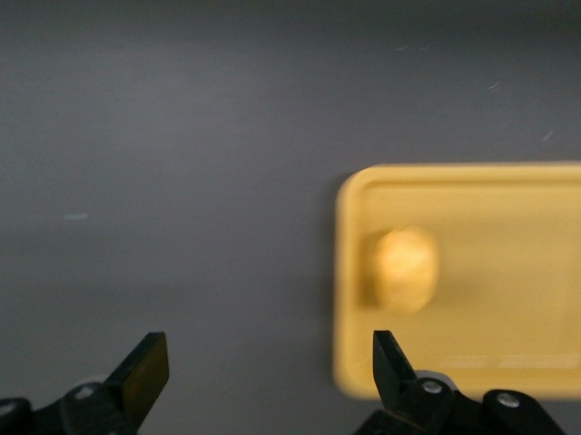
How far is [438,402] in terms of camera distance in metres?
0.10

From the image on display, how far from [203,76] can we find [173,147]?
83 mm

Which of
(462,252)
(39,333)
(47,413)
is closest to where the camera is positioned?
(47,413)

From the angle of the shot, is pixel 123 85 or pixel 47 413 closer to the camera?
pixel 47 413

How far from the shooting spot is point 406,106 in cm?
37.6

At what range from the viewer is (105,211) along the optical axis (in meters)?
0.41

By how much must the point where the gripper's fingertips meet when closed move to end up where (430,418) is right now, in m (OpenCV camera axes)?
(0.046, -0.011, -0.073)

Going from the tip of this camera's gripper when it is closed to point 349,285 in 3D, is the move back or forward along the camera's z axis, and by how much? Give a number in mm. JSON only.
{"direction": "forward", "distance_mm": 230}

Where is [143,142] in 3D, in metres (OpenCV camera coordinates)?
(-0.166, -0.088, 0.390)

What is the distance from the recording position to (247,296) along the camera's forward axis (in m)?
0.42

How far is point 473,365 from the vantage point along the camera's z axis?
42.2 cm

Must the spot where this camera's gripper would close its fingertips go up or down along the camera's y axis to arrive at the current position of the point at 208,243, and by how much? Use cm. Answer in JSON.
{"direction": "up", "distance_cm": 3.7}

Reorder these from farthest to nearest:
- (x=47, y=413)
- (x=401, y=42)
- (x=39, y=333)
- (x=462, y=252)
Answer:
(x=39, y=333) → (x=462, y=252) → (x=401, y=42) → (x=47, y=413)

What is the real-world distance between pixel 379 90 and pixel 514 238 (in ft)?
0.74

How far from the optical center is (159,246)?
0.41m

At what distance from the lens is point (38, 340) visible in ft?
1.44

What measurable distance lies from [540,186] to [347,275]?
23.5 centimetres

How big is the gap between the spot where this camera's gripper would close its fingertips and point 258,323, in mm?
273

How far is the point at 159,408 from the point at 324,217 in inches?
12.95

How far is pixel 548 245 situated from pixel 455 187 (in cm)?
13.0

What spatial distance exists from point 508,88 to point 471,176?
9.9 centimetres

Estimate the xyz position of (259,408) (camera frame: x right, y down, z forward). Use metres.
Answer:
(-0.044, 0.241, 0.451)

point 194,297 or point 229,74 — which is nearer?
point 229,74

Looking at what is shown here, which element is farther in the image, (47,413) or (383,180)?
(383,180)

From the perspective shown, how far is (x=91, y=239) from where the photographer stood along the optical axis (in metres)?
0.41

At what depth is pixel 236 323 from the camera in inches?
16.89

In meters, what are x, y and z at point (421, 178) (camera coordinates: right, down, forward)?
(0.137, -0.045, 0.374)
